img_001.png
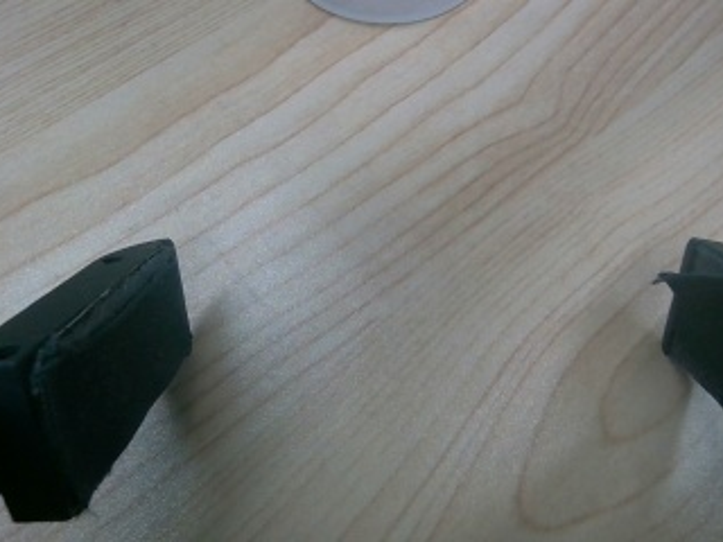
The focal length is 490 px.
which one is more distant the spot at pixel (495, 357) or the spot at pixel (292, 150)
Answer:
the spot at pixel (292, 150)
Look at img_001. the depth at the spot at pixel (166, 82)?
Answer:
~125 mm
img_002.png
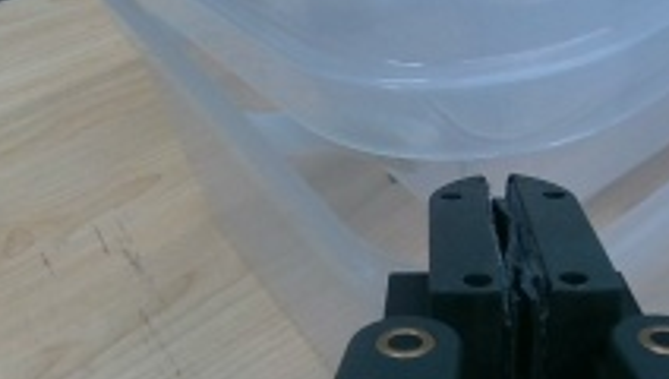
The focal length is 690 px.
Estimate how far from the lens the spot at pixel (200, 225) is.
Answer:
~280 mm
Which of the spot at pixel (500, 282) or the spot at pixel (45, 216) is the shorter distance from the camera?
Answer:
the spot at pixel (500, 282)
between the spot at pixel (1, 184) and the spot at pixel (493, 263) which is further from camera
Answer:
the spot at pixel (1, 184)
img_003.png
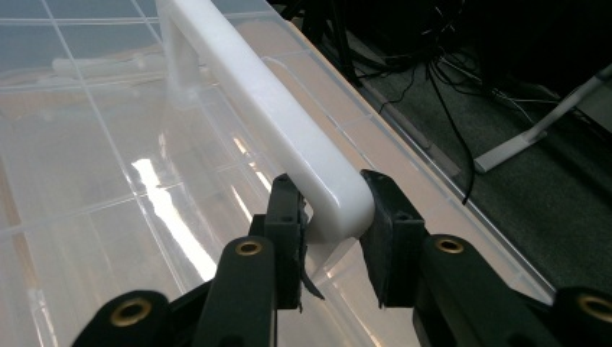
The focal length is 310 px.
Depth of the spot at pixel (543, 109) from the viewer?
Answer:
~1558 mm
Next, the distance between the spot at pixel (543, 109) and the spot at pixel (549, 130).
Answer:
~123 mm
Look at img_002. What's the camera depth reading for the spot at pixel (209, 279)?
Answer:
~260 mm
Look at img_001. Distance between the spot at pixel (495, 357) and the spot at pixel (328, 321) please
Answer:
~34 mm
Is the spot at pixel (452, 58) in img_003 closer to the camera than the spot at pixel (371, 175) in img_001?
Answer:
no
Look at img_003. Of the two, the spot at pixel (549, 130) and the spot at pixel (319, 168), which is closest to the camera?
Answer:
the spot at pixel (319, 168)
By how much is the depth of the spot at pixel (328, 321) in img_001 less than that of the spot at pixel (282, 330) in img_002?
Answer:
140 mm
